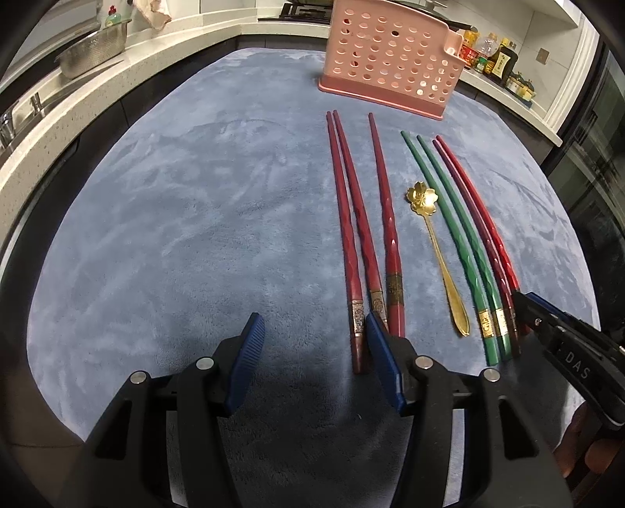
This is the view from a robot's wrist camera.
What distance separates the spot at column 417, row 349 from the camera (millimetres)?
119

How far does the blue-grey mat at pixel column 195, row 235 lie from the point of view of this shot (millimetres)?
137

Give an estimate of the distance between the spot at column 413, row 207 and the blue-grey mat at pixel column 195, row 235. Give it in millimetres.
154

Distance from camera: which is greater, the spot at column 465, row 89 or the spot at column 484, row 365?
spot at column 465, row 89

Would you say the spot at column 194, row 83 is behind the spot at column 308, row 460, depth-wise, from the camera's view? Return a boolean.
True

